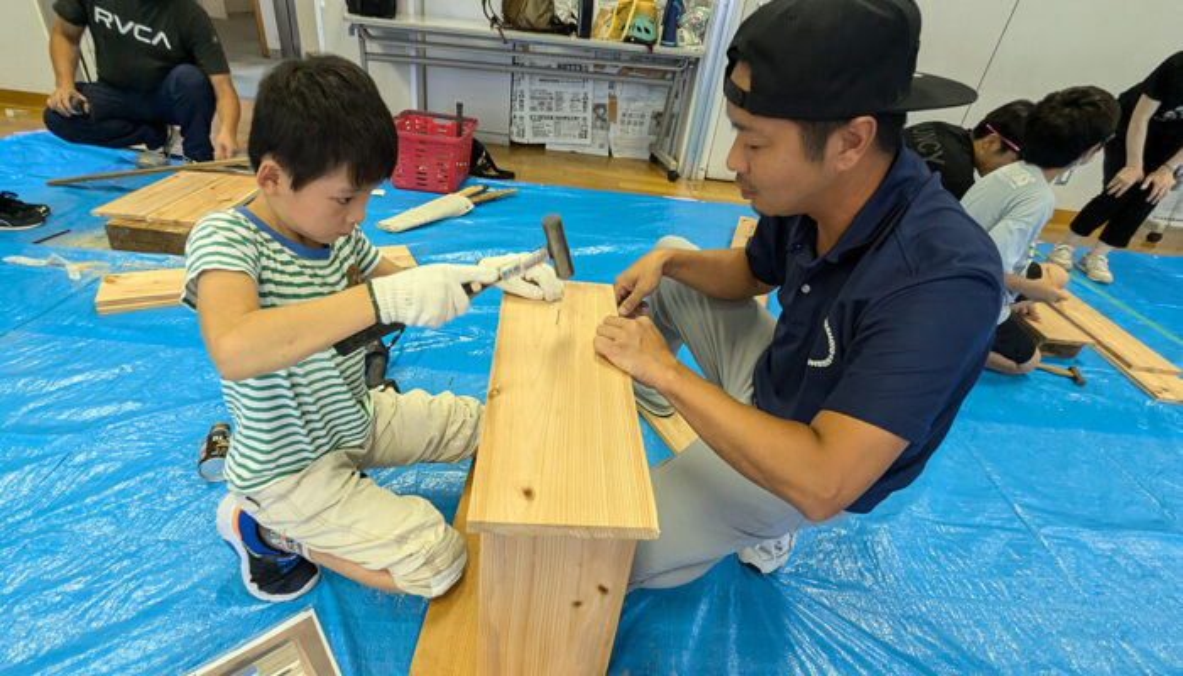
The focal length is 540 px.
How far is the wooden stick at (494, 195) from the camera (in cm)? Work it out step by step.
Edges: (471, 201), (517, 188)
True span across the line of sight ≈ 29.8 cm
Span in pixels = sqrt((517 - 471)^2 + (201 - 188)^2) = 48 px
Depth = focal length * true span / span in pixels = 540 * 29.8 / 48 = 335.2 cm
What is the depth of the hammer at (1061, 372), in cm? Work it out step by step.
Edges: (1037, 365), (1085, 383)
True span across the line of sight ≈ 23.7 cm
Span in pixels = sqrt((1085 - 1037)^2 + (383 - 365)^2) = 51 px
Depth = focal length * true span / span in pixels = 540 * 23.7 / 51 = 250.9 cm
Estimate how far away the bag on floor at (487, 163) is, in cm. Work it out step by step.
Edges: (468, 173), (514, 173)
True span across the line of sight ≈ 32.6 cm
Span in pixels = 514 - 468 = 46 px
Depth = focal length * true span / span in pixels = 540 * 32.6 / 46 = 382.7 cm
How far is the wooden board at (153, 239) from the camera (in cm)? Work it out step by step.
Edges: (105, 234), (187, 240)
True span across the line of sight ≈ 37.0 cm
Span in pixels = sqrt((187 - 105)^2 + (240 - 234)^2) = 82 px
Depth = focal length * true span / span in pixels = 540 * 37.0 / 82 = 243.7 cm
